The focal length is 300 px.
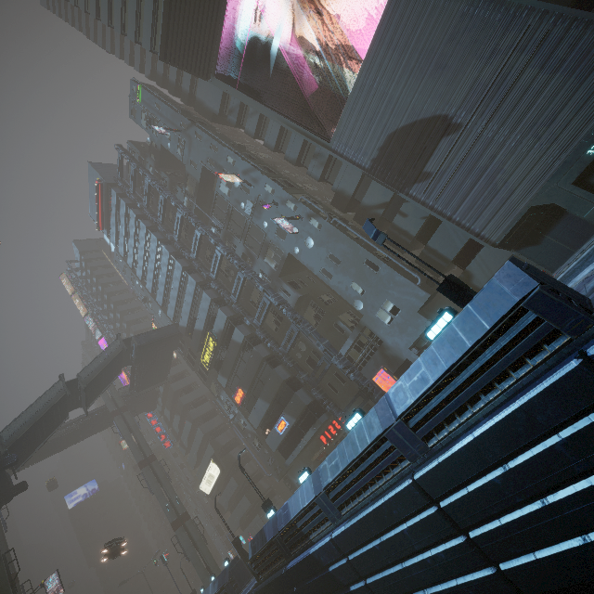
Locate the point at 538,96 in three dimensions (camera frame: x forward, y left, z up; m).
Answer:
(13.39, -10.90, 9.02)

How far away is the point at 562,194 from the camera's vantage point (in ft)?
44.7

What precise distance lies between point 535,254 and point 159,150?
40.6 metres

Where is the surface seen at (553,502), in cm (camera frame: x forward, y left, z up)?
(686, -592, -475)

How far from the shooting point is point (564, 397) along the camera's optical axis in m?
6.27

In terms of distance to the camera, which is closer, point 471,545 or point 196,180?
point 471,545

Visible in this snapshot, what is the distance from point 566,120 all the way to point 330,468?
18.3 metres

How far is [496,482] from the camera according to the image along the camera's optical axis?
299 inches

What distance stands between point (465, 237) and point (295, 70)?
95.4 ft

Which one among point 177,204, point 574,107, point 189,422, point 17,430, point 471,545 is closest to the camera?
point 471,545

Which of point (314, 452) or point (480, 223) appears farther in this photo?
point (314, 452)

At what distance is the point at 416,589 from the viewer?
33.6ft

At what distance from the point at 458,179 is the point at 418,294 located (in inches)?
299

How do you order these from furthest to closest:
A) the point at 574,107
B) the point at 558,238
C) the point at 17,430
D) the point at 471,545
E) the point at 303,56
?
the point at 303,56
the point at 17,430
the point at 558,238
the point at 574,107
the point at 471,545

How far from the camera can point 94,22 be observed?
1731 inches

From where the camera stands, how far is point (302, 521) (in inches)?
571

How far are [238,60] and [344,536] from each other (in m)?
56.7

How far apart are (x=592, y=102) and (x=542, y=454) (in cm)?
1463

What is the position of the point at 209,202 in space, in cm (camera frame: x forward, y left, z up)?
(3578, 1057, 1135)

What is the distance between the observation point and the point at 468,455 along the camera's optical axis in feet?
25.9

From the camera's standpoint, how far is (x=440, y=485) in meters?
8.64

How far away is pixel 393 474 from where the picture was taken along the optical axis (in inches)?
402

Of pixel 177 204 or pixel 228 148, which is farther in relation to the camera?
pixel 177 204
